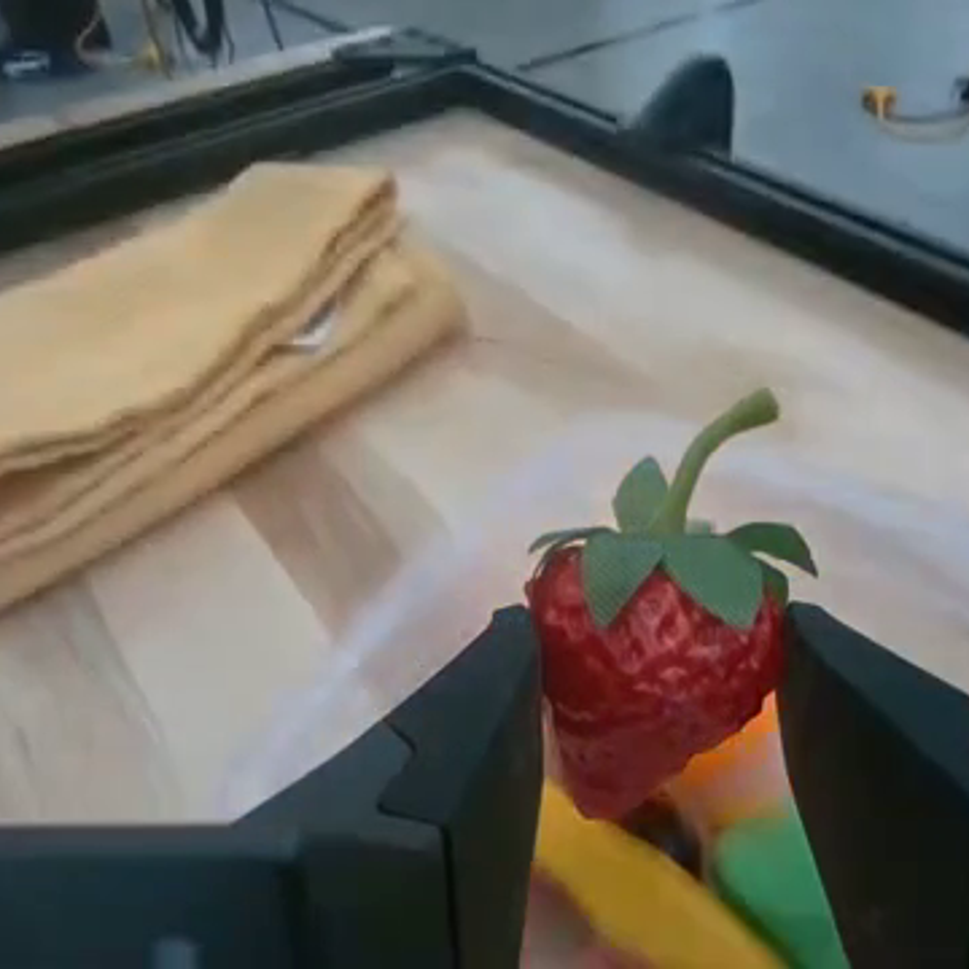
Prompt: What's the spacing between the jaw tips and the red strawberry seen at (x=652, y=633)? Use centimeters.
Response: 1.1 cm

